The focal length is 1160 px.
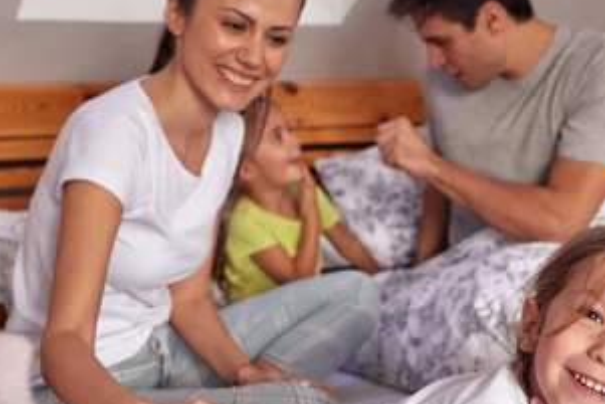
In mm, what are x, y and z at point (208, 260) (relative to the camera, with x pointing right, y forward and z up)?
(-143, 1778, -89)

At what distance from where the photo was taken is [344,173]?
2542 mm

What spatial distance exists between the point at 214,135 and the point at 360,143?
1115 millimetres

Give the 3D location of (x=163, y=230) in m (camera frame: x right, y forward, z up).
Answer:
(-0.19, 1.60, -0.04)

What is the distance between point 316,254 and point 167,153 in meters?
0.73

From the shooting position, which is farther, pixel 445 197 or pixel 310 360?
pixel 445 197

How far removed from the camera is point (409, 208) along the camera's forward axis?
2.48m

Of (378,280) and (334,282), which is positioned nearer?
(334,282)

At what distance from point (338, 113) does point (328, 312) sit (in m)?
0.94

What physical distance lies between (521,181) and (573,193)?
181mm

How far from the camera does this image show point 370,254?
8.09 feet

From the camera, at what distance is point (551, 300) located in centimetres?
119

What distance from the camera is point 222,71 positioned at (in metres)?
1.56

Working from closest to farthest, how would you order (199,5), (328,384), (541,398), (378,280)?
(541,398)
(199,5)
(328,384)
(378,280)

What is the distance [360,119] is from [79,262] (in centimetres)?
148

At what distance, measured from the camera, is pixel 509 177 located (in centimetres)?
218

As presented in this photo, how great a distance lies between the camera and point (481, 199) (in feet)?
6.68

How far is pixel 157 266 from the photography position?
1.63 metres

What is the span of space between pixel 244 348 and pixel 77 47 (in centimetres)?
84

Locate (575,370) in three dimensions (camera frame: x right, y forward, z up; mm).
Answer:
(264, 1098, -163)

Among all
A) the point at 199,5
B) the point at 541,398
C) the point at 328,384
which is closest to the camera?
the point at 541,398

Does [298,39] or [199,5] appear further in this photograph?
[298,39]

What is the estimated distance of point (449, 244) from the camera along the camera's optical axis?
2.40 metres
